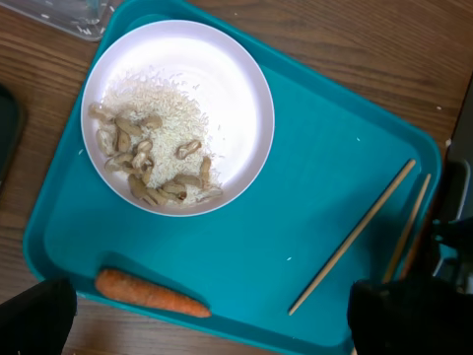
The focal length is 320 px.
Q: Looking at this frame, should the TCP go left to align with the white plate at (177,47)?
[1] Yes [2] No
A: 1
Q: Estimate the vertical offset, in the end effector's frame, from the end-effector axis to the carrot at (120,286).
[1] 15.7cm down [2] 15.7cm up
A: 1
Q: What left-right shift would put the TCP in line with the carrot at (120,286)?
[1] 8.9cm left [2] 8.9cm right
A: 1
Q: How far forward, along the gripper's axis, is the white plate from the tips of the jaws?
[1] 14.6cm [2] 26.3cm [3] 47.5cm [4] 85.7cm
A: 2
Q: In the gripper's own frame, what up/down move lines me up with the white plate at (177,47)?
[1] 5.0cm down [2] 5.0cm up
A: 2
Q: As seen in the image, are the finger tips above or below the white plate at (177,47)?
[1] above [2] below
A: 2
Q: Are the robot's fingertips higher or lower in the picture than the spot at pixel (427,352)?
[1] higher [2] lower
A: 1
